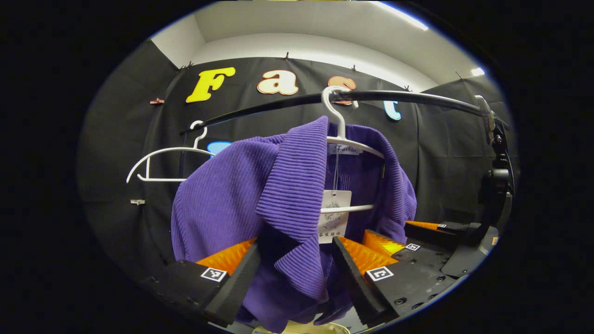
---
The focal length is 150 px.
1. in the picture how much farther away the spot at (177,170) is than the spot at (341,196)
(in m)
roughly 0.484 meters
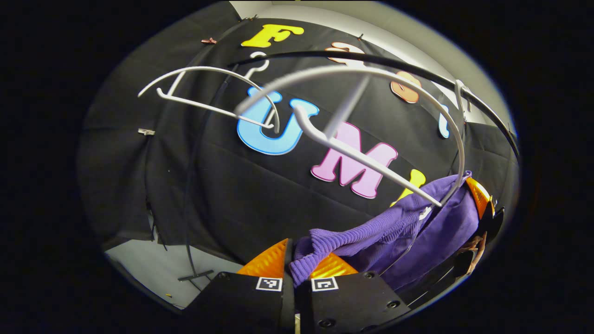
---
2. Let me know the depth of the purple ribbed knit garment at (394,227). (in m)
roughly 0.122 meters
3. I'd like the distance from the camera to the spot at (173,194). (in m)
roughly 0.653 meters
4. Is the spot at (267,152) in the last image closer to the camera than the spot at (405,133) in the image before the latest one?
yep
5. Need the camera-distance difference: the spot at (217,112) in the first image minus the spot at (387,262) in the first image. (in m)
roughly 0.622 meters
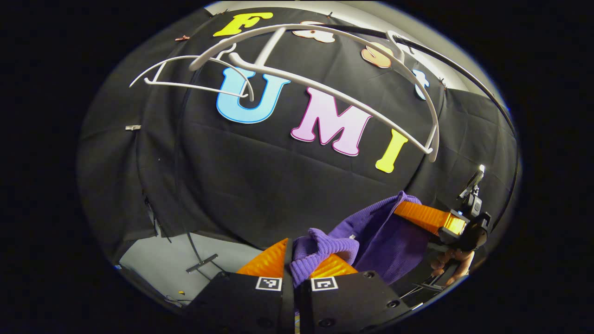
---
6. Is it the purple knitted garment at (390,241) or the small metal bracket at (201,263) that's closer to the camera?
the purple knitted garment
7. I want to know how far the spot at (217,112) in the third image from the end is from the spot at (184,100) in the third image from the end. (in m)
roughly 0.361 meters
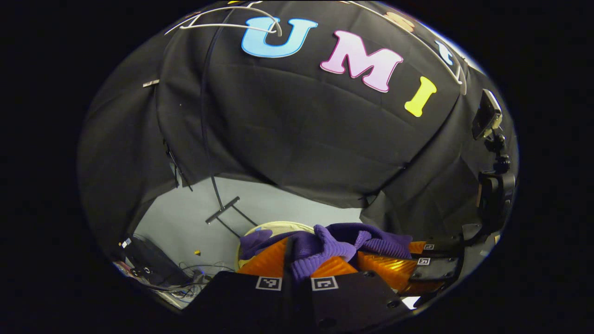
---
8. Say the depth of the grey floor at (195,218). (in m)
roughly 0.710 meters
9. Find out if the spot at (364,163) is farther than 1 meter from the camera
nope
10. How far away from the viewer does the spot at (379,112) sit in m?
roughly 0.568 meters
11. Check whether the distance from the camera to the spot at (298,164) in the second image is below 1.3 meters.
yep
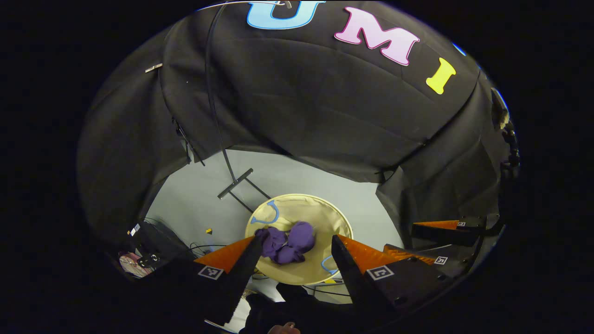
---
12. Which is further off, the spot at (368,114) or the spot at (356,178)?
the spot at (356,178)
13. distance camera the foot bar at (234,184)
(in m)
roughly 0.804 meters
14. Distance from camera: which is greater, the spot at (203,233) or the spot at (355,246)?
the spot at (203,233)
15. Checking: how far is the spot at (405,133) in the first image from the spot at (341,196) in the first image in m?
roughly 0.892 meters
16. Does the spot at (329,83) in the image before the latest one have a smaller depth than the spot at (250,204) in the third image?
yep
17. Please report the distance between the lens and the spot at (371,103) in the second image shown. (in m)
roughly 0.554 meters
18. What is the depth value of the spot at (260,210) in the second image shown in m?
roughly 0.633 meters
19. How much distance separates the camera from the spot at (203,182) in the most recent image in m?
roughly 0.797 meters
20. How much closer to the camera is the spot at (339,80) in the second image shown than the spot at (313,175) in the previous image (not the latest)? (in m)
0.347 meters
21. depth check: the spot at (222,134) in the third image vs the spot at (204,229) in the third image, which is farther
the spot at (204,229) in the third image
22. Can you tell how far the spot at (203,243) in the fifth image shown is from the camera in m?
roughly 0.585 meters
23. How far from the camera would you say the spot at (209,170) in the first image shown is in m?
roughly 0.129 meters
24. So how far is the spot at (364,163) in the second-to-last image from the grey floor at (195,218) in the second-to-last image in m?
roughly 1.081 meters
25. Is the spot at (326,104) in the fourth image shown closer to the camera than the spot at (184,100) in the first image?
yep
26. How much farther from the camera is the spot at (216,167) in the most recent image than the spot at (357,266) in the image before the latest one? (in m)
0.769 meters
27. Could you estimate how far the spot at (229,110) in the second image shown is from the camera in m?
roughly 0.575 meters
